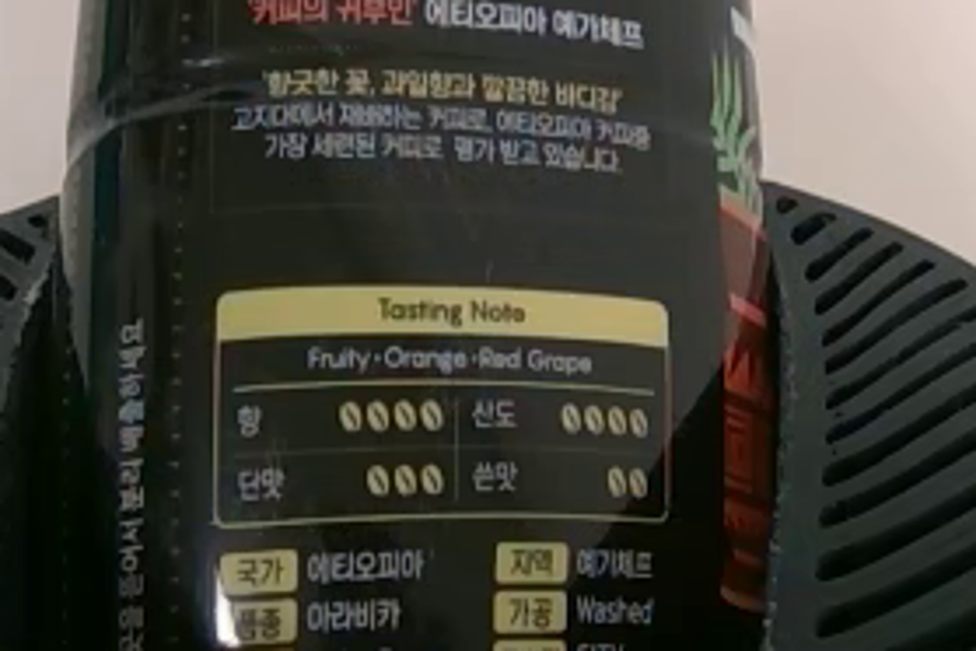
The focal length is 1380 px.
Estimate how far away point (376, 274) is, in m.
0.092
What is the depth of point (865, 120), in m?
0.262
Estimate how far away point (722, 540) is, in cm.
9.6
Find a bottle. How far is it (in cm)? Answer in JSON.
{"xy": [411, 519], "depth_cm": 8.8}
